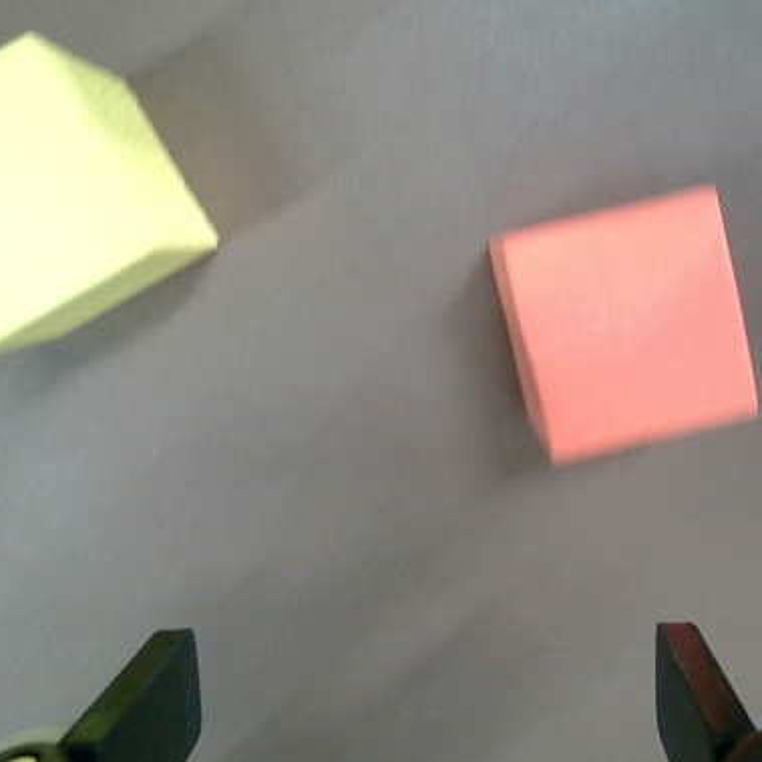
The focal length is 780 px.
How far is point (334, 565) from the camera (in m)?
0.274
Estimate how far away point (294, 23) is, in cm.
24.7
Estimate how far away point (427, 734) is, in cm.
28.6
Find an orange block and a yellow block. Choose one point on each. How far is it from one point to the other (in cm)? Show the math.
Orange block: at (620, 296), depth: about 20.5 cm
Yellow block: at (21, 196), depth: about 19.6 cm
Difference in the image plane: about 15.5 cm
Depth difference = 20.5 - 19.6 = 0.9 cm
Distance = sqrt(difference in the image plane^2 + depth difference^2) = sqrt(15.5^2 + 0.9^2) = 15.5 cm
